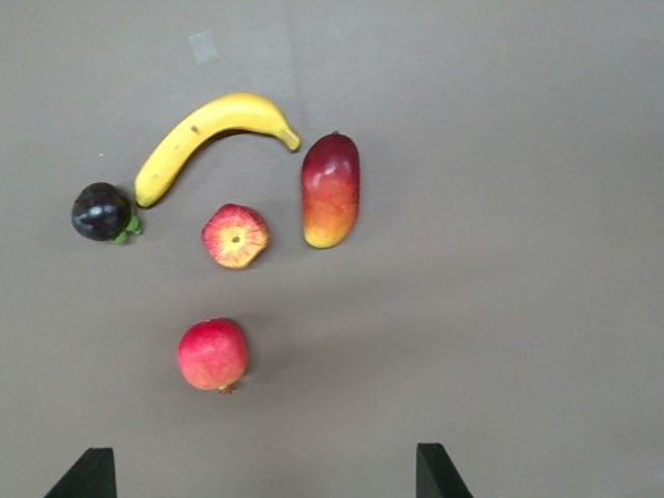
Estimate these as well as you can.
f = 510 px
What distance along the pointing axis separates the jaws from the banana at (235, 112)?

37.8 cm

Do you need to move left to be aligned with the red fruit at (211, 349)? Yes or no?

Yes

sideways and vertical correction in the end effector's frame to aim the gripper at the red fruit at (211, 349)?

Left: 8.8 cm and down: 6.4 cm

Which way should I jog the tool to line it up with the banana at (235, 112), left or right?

Left

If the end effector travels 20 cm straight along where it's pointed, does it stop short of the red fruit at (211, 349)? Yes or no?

Yes

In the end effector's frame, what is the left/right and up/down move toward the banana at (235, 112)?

Left: 5.9 cm and up: 18.5 cm

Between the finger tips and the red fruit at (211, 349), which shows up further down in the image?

The finger tips

